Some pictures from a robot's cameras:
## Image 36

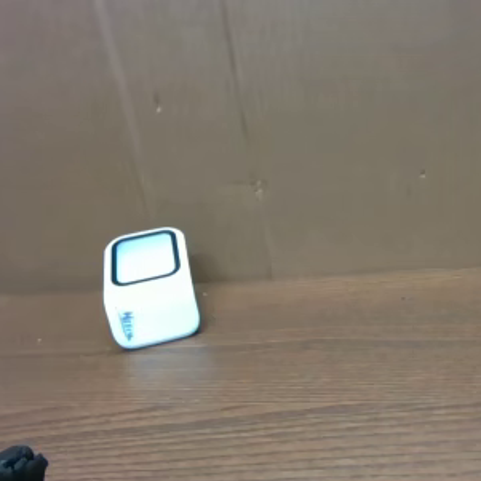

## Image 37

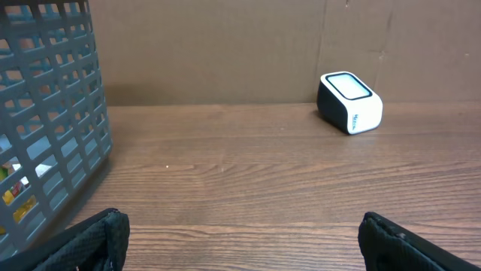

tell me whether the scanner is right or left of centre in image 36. left
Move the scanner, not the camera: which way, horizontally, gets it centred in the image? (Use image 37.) left
